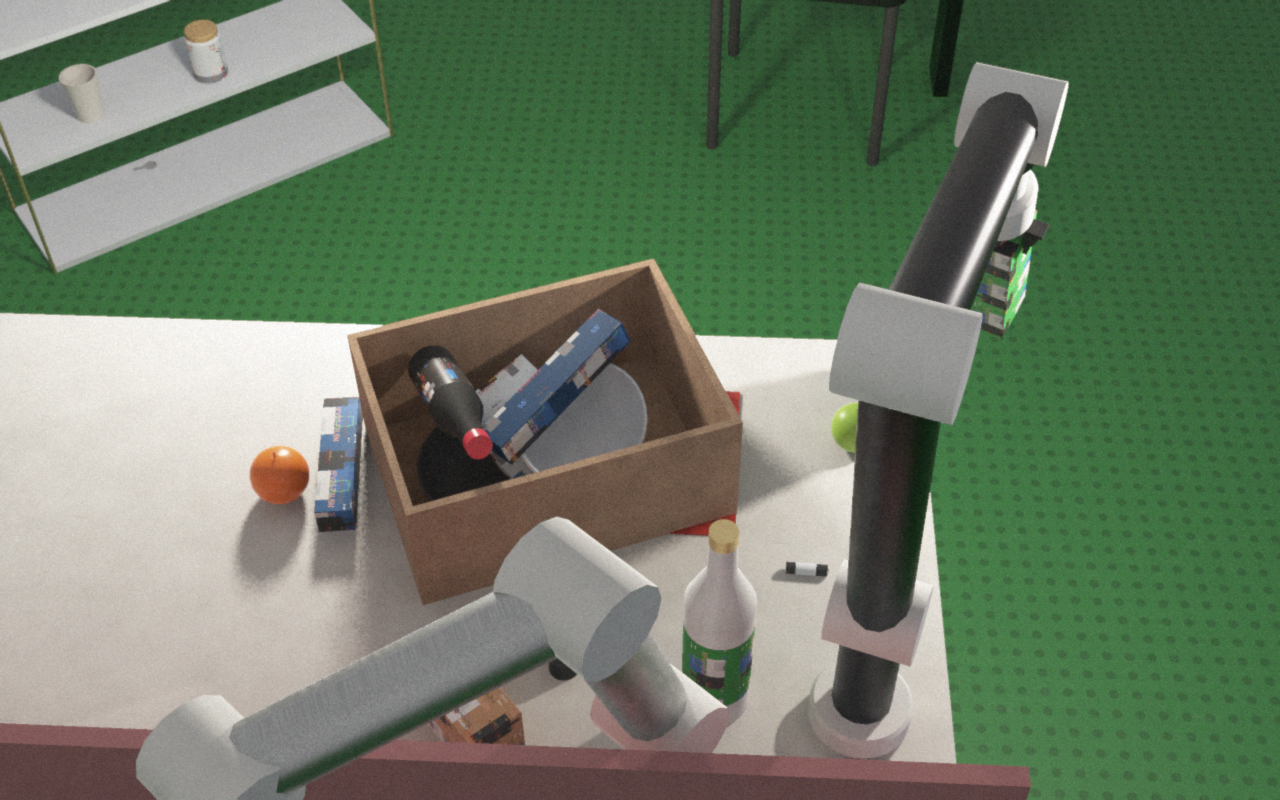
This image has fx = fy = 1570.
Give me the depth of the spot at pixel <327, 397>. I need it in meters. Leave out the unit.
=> 2.08
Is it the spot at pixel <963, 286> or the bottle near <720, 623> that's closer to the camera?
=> spot at pixel <963, 286>
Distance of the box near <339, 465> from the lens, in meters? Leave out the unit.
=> 1.95
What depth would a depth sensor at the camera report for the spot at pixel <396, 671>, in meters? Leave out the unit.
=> 1.23
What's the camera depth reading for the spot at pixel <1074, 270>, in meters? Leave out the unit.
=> 3.43
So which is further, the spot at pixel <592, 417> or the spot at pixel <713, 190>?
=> spot at pixel <713, 190>
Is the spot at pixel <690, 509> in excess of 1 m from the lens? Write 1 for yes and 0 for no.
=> 1
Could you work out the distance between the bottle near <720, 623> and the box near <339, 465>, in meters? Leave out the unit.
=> 0.59
